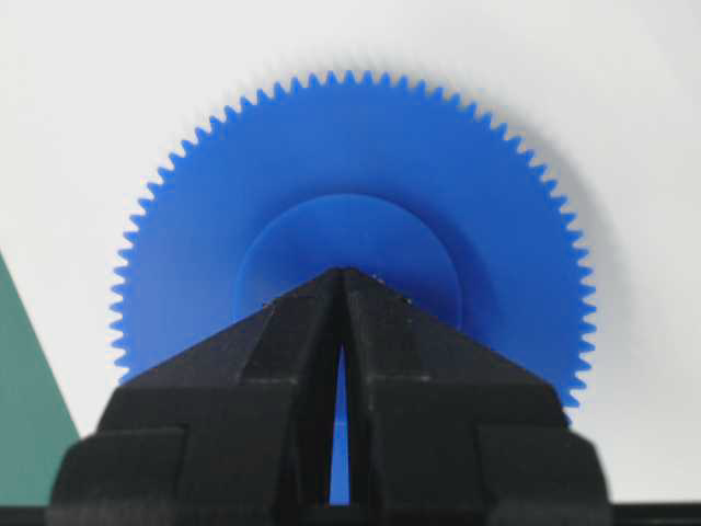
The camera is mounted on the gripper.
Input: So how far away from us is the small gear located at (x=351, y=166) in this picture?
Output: Approximately 17cm.
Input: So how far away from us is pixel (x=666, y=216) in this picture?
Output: Approximately 18cm.
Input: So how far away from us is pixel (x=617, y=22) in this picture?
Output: Approximately 18cm.
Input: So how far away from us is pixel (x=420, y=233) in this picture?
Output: Approximately 17cm.
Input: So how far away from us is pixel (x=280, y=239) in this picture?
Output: Approximately 17cm.
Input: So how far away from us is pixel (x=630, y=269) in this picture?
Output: Approximately 18cm.
